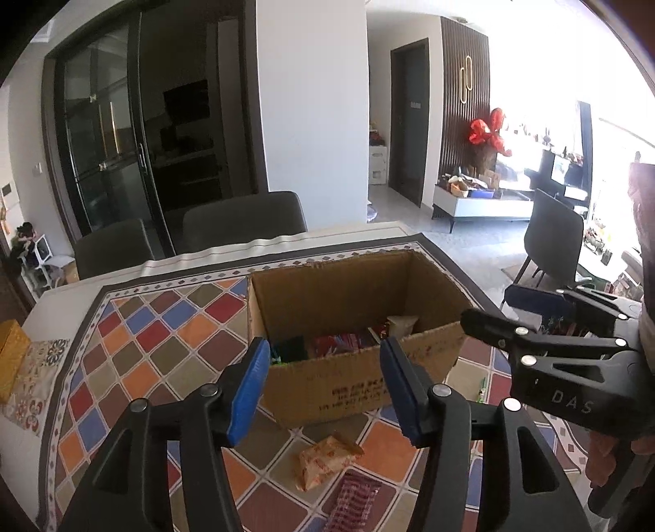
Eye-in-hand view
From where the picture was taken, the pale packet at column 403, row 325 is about 34.0 centimetres away.
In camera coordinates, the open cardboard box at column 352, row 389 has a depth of 23.5 centimetres.
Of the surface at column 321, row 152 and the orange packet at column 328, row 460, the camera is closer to the orange packet at column 328, row 460.
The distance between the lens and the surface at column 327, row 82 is 101.9 centimetres.
